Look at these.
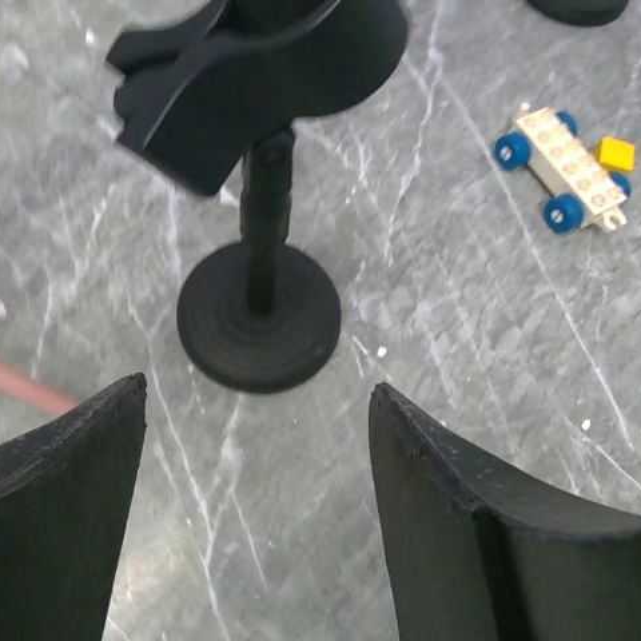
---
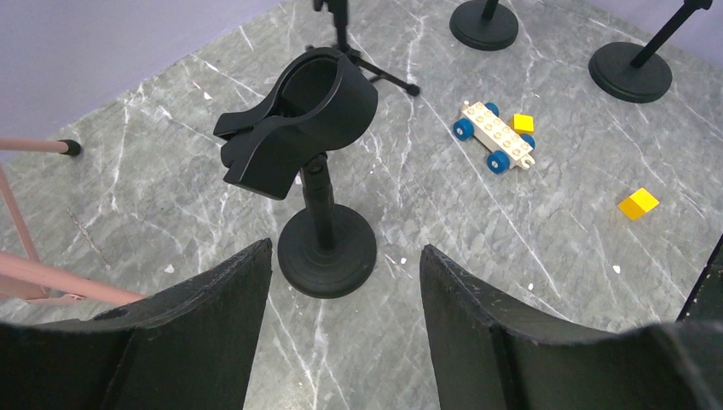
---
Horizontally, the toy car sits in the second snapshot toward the right.
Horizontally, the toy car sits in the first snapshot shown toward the right.
